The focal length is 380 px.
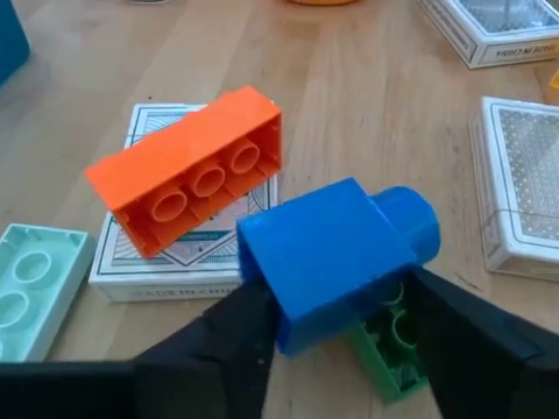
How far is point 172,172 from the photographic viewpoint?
0.383ft

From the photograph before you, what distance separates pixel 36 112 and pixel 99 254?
115 mm

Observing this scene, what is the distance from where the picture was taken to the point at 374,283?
9.1 cm

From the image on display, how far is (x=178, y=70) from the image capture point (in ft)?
0.74

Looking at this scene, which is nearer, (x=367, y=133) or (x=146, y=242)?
(x=146, y=242)

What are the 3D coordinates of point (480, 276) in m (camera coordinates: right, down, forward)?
(0.083, 0.028, 0.149)

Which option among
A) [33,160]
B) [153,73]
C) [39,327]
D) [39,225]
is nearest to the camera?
[39,327]

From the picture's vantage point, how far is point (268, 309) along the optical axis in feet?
0.28

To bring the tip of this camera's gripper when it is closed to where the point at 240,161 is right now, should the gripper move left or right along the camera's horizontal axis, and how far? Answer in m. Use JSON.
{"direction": "left", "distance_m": 0.031}

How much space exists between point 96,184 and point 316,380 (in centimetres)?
9.5

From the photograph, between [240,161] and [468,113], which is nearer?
[240,161]

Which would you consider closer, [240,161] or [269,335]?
[269,335]

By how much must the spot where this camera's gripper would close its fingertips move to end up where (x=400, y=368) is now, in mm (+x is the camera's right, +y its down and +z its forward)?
(18, 27, 1)

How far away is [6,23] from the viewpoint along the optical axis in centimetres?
21.6

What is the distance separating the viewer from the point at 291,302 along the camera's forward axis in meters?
0.09

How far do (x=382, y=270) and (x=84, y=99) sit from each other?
193mm

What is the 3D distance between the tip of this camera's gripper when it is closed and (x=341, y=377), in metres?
0.04

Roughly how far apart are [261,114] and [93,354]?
0.335 feet

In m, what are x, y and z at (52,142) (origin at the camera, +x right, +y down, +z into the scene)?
(-0.112, -0.033, 0.194)

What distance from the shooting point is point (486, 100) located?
182 millimetres

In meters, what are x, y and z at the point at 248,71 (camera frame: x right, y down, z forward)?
(-0.018, -0.082, 0.225)

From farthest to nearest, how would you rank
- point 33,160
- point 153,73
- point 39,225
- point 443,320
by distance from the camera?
point 153,73 → point 33,160 → point 39,225 → point 443,320

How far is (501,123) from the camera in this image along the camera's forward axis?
0.566 feet

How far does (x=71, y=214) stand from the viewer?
6.67 inches

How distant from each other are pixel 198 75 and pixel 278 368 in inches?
6.65

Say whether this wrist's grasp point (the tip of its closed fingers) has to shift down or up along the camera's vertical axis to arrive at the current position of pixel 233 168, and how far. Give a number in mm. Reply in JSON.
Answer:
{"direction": "up", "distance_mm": 35}

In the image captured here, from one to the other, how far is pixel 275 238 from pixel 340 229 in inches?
0.67
